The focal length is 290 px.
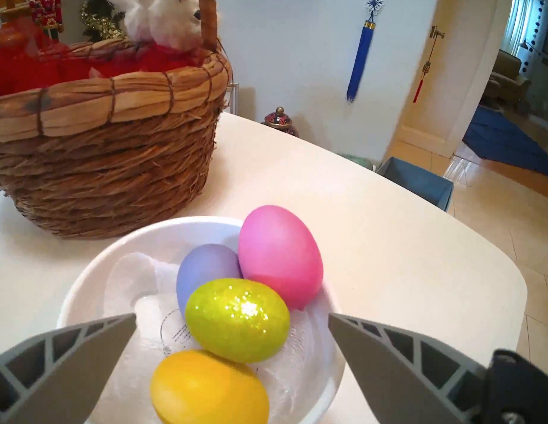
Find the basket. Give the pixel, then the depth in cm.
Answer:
(104, 152), 17.5 cm

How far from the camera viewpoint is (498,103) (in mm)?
3878

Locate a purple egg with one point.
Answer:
(206, 268)

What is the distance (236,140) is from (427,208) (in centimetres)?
24.9

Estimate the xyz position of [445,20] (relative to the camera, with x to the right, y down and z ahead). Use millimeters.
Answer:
(1228, -1357, 1922)

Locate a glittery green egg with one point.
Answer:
(237, 321)

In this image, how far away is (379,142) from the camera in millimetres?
1421

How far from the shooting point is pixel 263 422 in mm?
104

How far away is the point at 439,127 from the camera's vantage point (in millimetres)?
2351

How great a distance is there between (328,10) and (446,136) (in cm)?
165.6

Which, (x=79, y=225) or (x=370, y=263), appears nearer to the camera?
(x=79, y=225)

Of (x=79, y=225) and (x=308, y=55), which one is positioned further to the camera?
(x=308, y=55)

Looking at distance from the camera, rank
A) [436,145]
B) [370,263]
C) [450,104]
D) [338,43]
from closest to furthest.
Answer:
[370,263], [338,43], [450,104], [436,145]

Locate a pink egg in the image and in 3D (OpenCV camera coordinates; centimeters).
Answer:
(279, 254), at (0.3, 1.9, 13.5)

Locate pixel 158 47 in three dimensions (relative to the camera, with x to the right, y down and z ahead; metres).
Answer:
(-0.111, -0.165, 0.270)

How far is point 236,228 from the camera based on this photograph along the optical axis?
0.596ft

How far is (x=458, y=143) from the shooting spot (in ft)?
7.762

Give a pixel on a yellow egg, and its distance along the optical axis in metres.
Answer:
(208, 400), 0.100 metres

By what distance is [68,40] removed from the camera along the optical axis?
36.17 inches

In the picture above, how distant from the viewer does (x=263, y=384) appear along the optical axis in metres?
0.119

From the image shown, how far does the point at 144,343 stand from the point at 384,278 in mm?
186

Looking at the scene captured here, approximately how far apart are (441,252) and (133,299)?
268 millimetres

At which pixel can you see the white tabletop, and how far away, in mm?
[393, 243], 273 mm
